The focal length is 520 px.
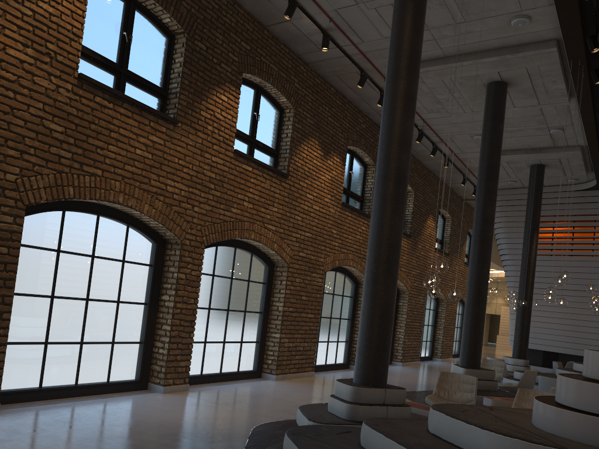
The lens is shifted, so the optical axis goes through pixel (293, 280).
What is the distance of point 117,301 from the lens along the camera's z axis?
7099 mm

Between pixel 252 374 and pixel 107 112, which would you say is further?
pixel 252 374

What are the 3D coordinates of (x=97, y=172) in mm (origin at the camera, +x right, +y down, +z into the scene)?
(-2385, -1319, 6290)

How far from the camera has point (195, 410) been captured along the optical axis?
6.64m

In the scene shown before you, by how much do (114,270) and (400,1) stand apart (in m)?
4.89

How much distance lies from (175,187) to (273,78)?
313 cm

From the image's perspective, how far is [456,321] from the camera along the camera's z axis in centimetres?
2136

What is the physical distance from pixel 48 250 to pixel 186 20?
3791 millimetres

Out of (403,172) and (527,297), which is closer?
(403,172)

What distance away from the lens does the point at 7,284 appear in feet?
18.0

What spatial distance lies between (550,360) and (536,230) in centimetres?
533

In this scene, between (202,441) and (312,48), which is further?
(312,48)

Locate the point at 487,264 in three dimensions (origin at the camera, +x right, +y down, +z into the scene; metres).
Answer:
(3.53, -0.29, 9.38)

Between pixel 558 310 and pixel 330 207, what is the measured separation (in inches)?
370

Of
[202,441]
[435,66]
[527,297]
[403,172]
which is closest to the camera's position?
[202,441]

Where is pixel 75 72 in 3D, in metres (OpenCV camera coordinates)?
(-2.52, -2.41, 5.96)

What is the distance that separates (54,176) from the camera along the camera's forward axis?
19.2 ft

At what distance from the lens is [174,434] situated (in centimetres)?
541

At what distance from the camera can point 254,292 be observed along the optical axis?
9.72 meters

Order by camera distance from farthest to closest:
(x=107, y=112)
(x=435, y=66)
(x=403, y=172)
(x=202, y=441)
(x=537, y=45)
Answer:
(x=435, y=66)
(x=537, y=45)
(x=107, y=112)
(x=403, y=172)
(x=202, y=441)

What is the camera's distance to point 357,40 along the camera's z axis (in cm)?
889

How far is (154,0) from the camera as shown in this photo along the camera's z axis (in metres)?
6.84

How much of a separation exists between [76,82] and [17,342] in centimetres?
309
